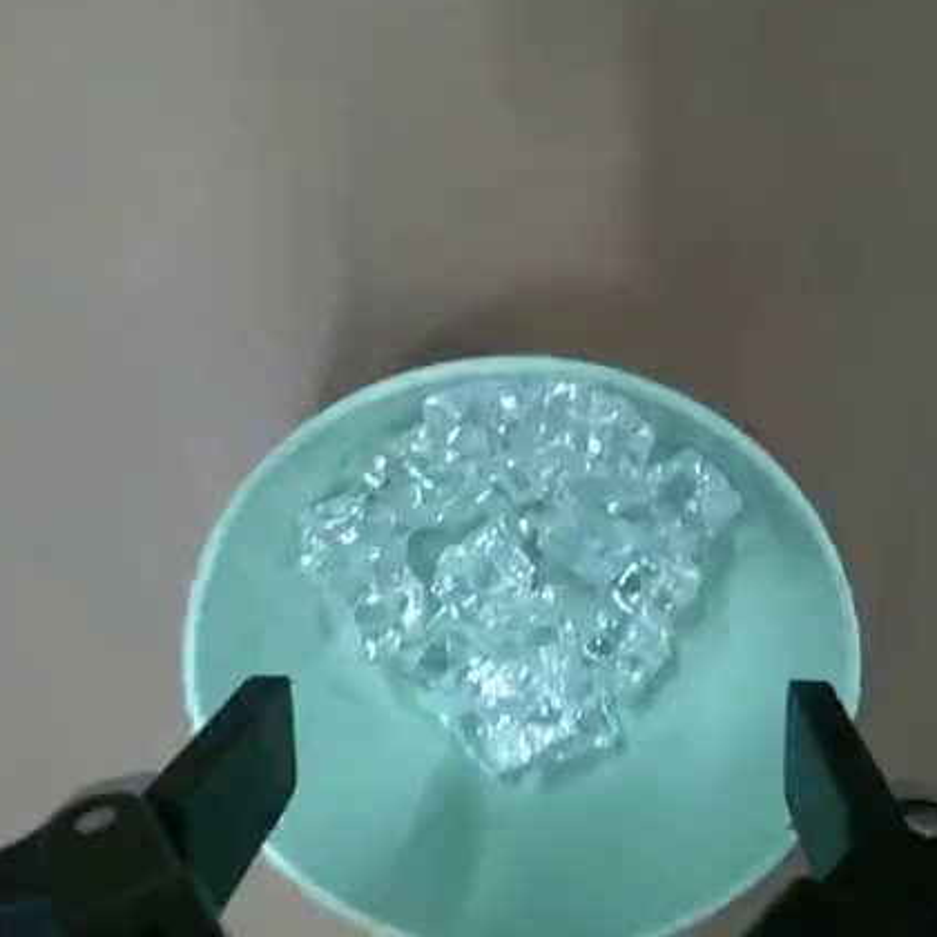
### How far are the gripper fingertips from the small pale green bowl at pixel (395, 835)? No need to be exact.
8 cm.

